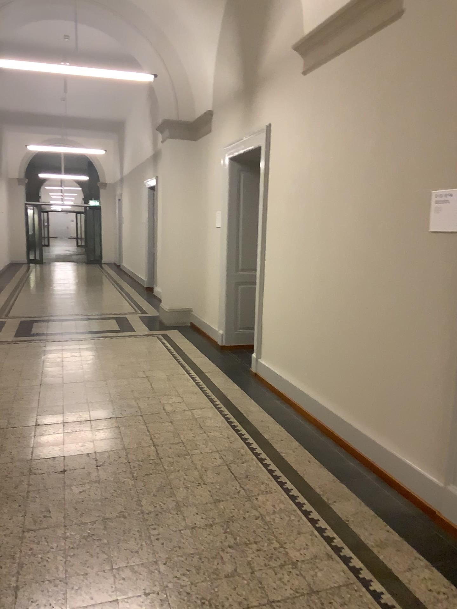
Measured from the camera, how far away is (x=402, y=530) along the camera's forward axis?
259 cm

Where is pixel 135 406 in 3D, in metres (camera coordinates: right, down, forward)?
(-0.77, 0.91, 4.22)

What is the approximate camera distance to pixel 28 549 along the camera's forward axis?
2.37 metres

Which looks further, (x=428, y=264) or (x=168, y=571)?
(x=428, y=264)

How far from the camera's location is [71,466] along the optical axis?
3.16m

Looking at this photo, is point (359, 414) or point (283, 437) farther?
point (283, 437)

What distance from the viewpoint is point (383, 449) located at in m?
3.16

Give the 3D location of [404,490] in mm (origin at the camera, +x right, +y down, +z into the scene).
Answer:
(1026, 1114, 2920)

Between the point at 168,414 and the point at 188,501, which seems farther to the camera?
the point at 168,414

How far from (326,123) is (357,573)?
3.03 m

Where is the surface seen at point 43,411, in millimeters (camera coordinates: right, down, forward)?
(-1481, 913, 4043)

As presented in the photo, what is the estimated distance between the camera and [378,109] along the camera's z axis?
3.21 meters

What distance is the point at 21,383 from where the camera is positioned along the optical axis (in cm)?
471

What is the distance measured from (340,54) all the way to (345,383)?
2.38m

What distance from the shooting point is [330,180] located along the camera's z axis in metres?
3.79

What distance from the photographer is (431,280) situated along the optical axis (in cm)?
277

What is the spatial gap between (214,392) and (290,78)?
2.92 m

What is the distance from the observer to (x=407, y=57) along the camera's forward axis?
294 centimetres

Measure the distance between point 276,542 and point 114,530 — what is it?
2.65 ft

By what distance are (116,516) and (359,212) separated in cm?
241

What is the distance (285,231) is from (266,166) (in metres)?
0.78

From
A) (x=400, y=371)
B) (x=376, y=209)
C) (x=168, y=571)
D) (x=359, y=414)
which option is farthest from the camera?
(x=359, y=414)

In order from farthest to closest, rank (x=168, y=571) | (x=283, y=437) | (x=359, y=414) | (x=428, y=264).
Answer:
(x=283, y=437), (x=359, y=414), (x=428, y=264), (x=168, y=571)
